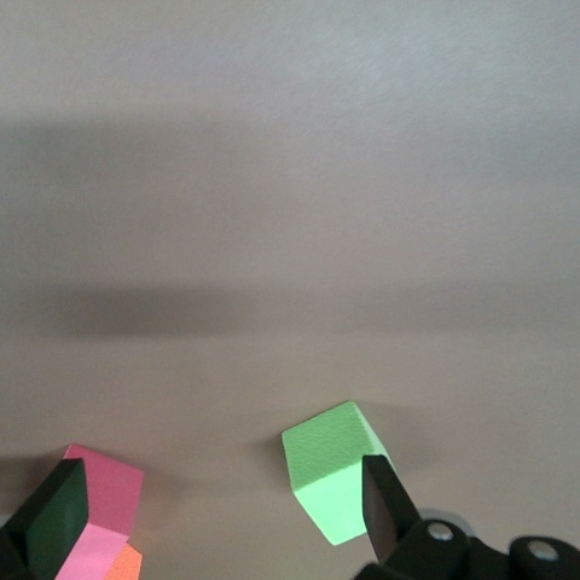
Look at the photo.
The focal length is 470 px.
Which direction, left or right as seen in the image, should the green block located at (x=328, y=446) be nudged to get it farther from the pink block located at (x=115, y=480)?

Right

If this photo were rotated a quarter turn clockwise, would the pink block located at (x=115, y=480) end up below or above the green block located at (x=328, y=446)?

Above

